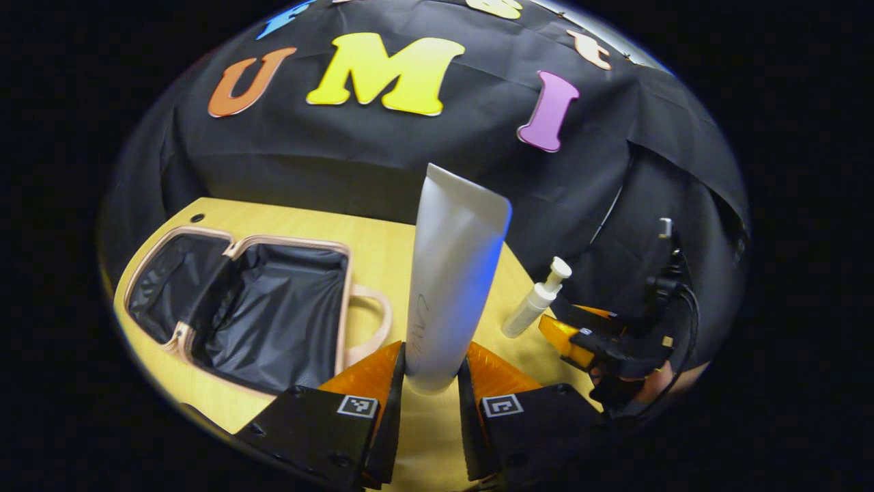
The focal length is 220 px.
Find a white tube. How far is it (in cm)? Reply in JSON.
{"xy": [462, 219], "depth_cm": 6.7}
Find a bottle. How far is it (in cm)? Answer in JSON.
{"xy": [538, 299], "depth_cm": 29.9}
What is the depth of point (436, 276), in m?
0.077
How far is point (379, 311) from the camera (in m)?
0.338
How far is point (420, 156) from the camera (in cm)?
48.2
